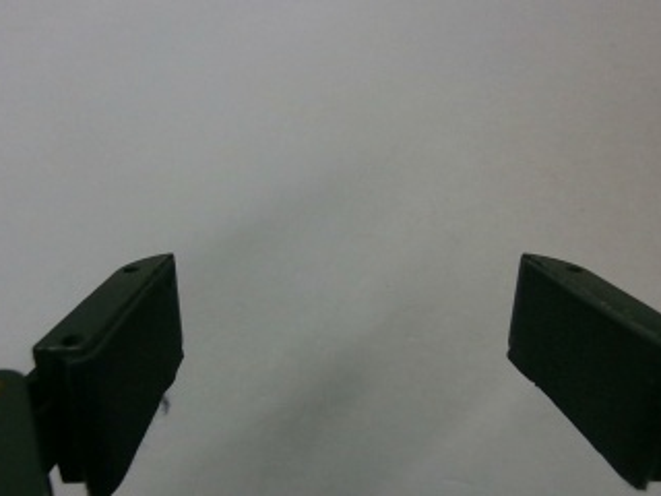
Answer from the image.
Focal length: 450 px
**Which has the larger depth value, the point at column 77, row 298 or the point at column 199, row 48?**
The point at column 199, row 48

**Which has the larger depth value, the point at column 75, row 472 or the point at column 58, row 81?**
The point at column 58, row 81

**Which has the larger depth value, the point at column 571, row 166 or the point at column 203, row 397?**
The point at column 571, row 166

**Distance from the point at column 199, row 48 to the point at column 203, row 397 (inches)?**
7.6 inches

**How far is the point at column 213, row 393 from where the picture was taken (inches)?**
6.0 inches

